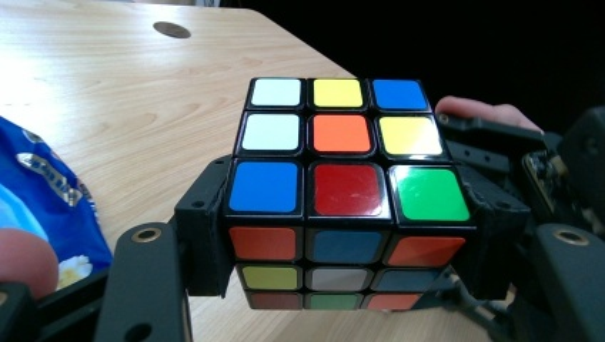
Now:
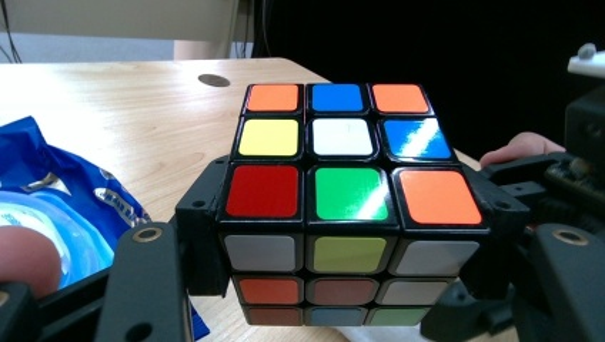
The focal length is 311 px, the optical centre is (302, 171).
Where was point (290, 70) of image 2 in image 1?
[259, 24]
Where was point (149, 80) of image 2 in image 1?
[93, 24]
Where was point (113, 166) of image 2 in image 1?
[45, 125]
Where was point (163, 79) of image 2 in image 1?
[110, 23]
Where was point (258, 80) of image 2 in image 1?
[224, 34]
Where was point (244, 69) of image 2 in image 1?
[208, 19]
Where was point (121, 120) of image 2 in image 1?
[57, 70]
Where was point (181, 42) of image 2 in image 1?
out of view
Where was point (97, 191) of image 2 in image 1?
[21, 157]
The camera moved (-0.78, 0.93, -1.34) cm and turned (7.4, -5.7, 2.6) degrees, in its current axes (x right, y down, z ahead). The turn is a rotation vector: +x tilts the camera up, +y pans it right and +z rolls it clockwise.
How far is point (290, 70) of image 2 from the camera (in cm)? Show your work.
Same point in image 1: (259, 24)
Lens distortion: small
Corrected for the turn = (259, 24) rotated by (-7.4, 5.7, -2.6) degrees = (286, 73)
Parallax in x = 286 - 290 = -4 px, too small to triangulate
Depth by eye ~ 62.2 cm
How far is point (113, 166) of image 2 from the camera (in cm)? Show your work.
Same point in image 1: (45, 125)
Lens distortion: small
Corrected for the turn = (45, 125) rotated by (-7.4, 5.7, -2.6) degrees = (94, 177)
Parallax in x = 94 - 113 = -19 px
Pixels from centre = 94 - 302 = -208 px
Depth = (focal length * move right - pixels from centre * move ahead) / parallax = (311 * (-0.78) - (-208) * (-1.34)) / (-19) = (-242.58 - 278.72) / (-19) = -521.3 / (-19) = 27.4 cm
